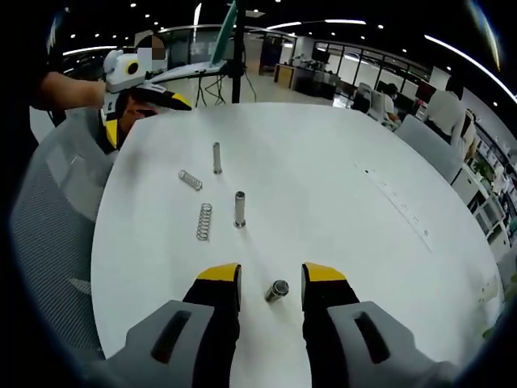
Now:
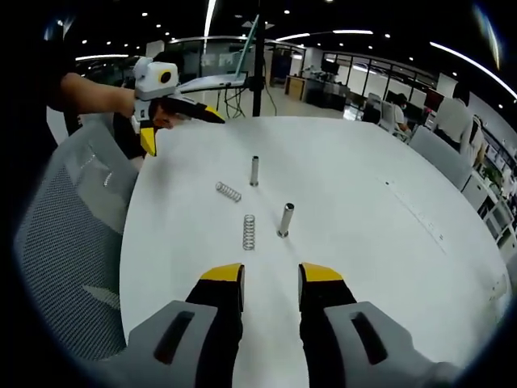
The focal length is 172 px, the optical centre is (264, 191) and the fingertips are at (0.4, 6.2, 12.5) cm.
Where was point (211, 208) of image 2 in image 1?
[174, 198]
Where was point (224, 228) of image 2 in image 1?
[182, 217]
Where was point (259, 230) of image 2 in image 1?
[215, 220]
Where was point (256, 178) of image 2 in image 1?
[219, 165]
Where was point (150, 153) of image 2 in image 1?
[113, 145]
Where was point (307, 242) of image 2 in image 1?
[272, 233]
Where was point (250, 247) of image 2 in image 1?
[204, 238]
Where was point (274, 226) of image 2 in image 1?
[232, 216]
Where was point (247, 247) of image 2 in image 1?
[201, 237]
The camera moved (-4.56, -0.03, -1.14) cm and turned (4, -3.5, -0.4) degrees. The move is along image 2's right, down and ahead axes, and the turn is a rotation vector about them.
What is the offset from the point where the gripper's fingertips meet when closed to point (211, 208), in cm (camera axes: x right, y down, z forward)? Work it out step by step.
Match in image 1: (174, 198)
Lens distortion: too large to triangulate
Estimated depth: about 26.5 cm
Right of the camera: about -8.6 cm
Down from the camera: about 2.7 cm
Offset = (right, down, depth) - fingertips = (-8.6, 2.7, 26.5) - (0.4, 6.2, 12.5) = (-9.0, -3.5, 14.0) cm
Between the fingers? no
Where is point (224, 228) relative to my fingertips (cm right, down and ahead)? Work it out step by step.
Match in image 1: (182, 217)
Lens distortion: too large to triangulate
Estimated depth: about 24.0 cm
Right of the camera: about -5.8 cm
Down from the camera: about 5.3 cm
Offset = (right, down, depth) - fingertips = (-5.8, 5.3, 24.0) - (0.4, 6.2, 12.5) = (-6.2, -0.9, 11.5) cm
Between the fingers? no
